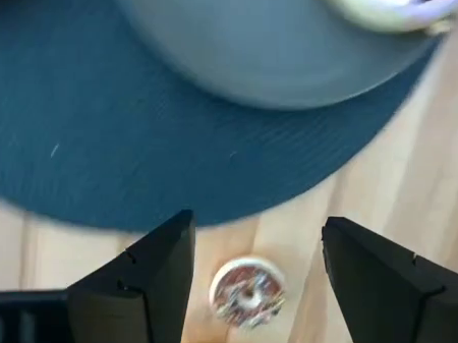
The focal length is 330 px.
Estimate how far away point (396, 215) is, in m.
0.225
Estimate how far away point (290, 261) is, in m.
0.226
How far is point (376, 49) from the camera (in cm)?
17.0
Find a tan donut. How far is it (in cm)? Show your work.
Position in the image: (248, 290)
Opposite edges: (211, 292), (284, 292)
Apparent size = 284 - 211 = 73 px
Real size ≈ 4.7 cm
Depth = focal length * real size / apparent size = 330 * 4.7 / 73 = 21.2 cm
